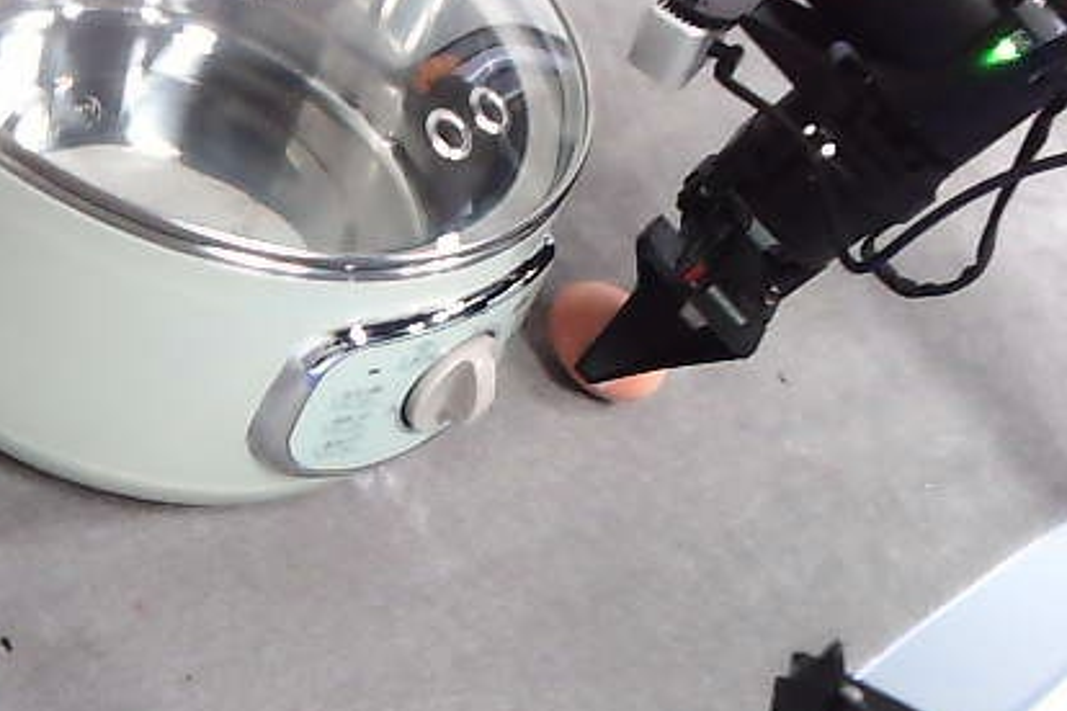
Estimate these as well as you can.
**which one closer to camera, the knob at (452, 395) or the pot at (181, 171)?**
The knob

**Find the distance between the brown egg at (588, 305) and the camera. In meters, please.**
0.508 meters

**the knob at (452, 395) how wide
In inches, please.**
1.3 inches

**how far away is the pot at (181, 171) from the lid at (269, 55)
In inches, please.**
2.4 inches

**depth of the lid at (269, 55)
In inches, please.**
18.3 inches

